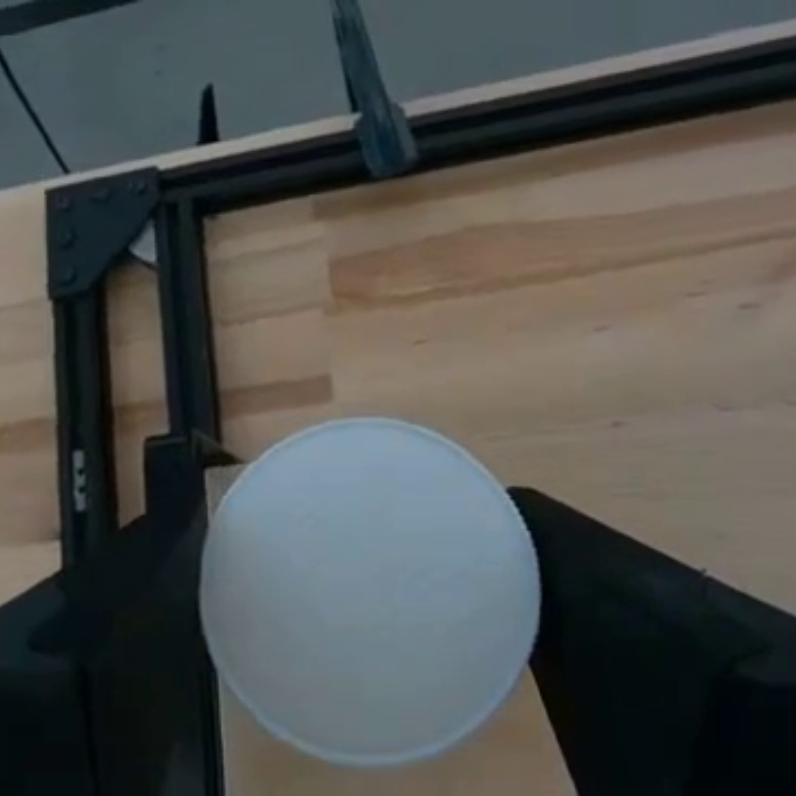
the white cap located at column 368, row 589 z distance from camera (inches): 3.7
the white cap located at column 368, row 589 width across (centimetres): 4.4
